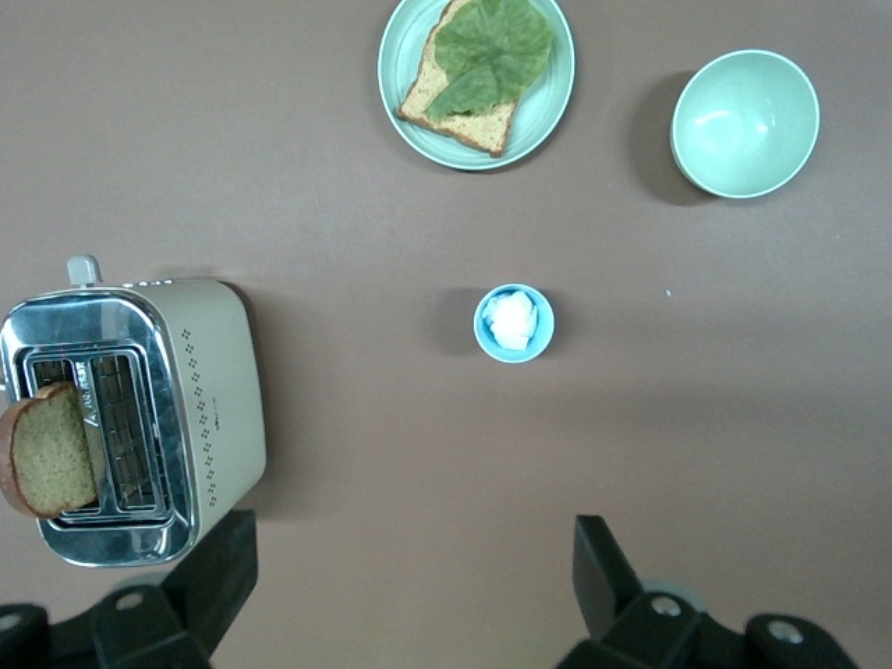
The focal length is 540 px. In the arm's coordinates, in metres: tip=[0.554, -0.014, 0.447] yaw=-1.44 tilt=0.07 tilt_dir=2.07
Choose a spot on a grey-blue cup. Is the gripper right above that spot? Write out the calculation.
Grey-blue cup: pixel (514, 325)
Where the gripper would land: (467, 350)
Gap right in the picture ≈ 0.051 m
Gap up in the picture ≈ 0.031 m
Picture right, in the arm's axes = (cos(yaw), sin(yaw)) = (cos(-1.44), sin(-1.44)) = (0.130, -0.991)
Picture up, in the arm's axes = (-sin(yaw), cos(yaw)) = (0.991, 0.130)
Move = gap right × picture right + gap up × picture up = 0.051 × (0.130, -0.991) + 0.031 × (0.991, 0.130) = (0.037, -0.047) m
New position = tip + move = (0.554, -0.014) + (0.037, -0.047) = (0.591, -0.061) m
Distance to move = √(0.037² + (-0.047)²) = 0.060 m
Lined up (within 0.02 m)? 0.060 ≥ 0.02, so no
